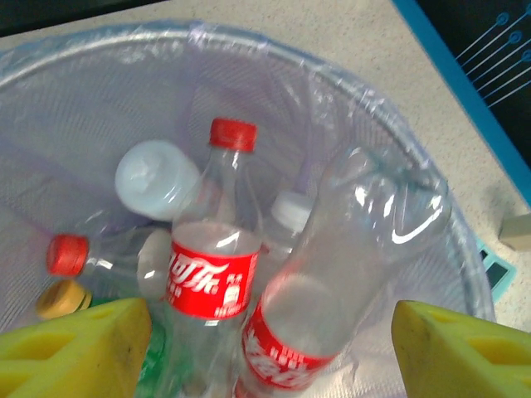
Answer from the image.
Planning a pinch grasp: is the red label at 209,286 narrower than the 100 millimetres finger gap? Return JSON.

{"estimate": true}

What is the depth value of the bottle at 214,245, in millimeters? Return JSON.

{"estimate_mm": 201}

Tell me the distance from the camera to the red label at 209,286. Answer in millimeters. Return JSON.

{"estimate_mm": 200}

